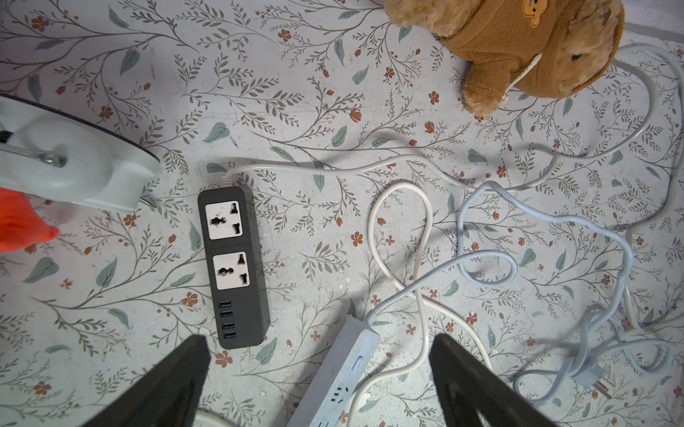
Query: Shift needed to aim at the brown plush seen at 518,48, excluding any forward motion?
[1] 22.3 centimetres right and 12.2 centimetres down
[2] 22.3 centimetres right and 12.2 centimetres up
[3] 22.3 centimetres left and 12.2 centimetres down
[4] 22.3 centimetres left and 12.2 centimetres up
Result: 2
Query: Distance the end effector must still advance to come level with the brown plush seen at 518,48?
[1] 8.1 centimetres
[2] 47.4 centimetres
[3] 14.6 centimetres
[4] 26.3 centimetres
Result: 4
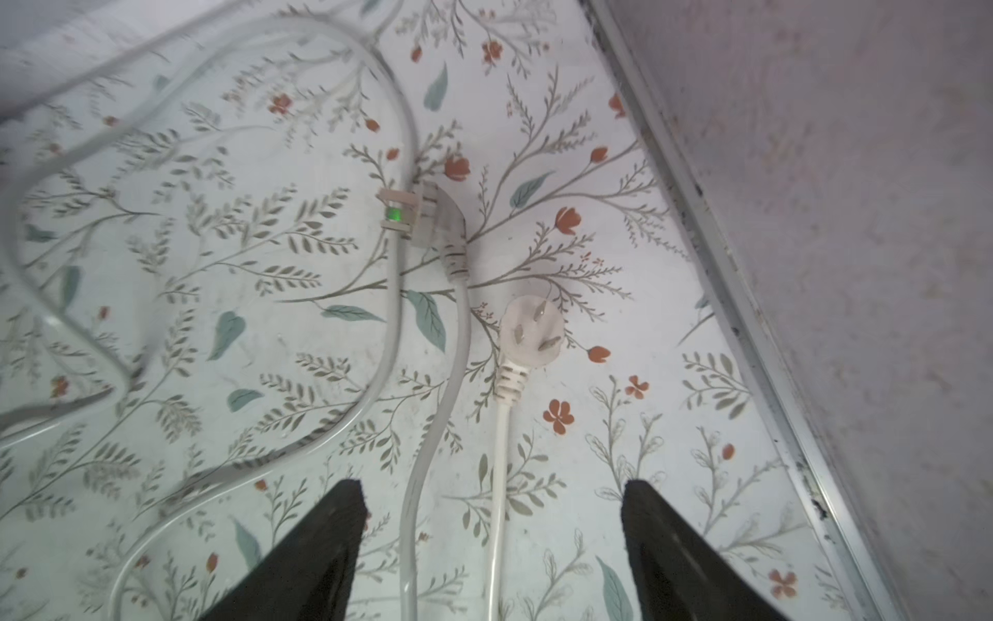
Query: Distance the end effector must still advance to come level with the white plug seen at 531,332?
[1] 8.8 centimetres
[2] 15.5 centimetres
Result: 1
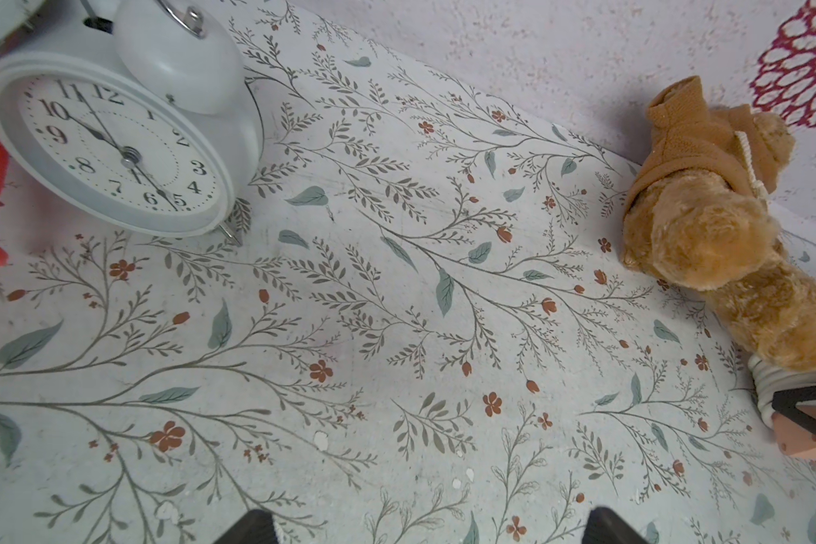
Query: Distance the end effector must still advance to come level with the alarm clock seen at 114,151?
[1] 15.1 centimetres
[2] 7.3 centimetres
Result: 1
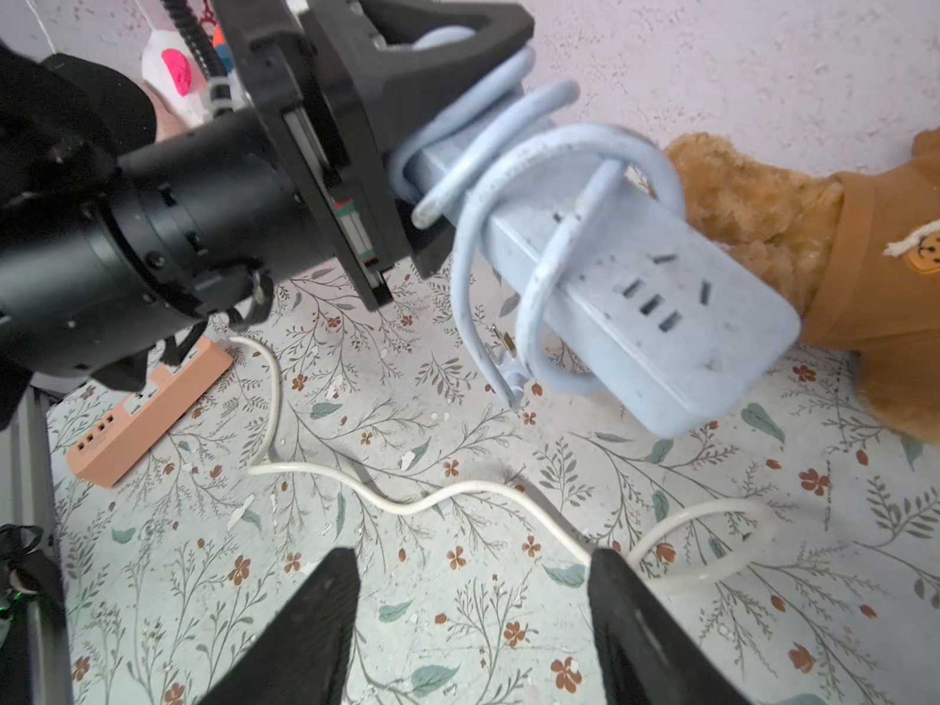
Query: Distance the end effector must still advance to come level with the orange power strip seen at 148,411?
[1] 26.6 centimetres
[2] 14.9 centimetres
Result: 1
